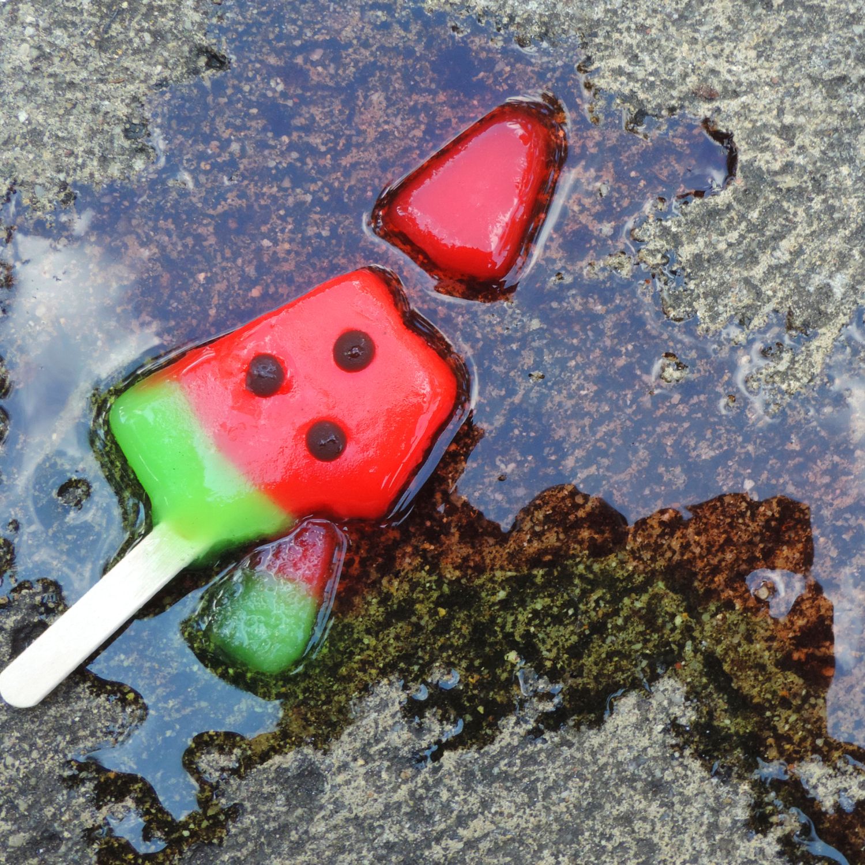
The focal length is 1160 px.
- grip width for the broken popsicle piece at (x=479, y=199): 28 mm
- the broken popsicle piece at (x=479, y=199) longest visible dimension: 45 mm
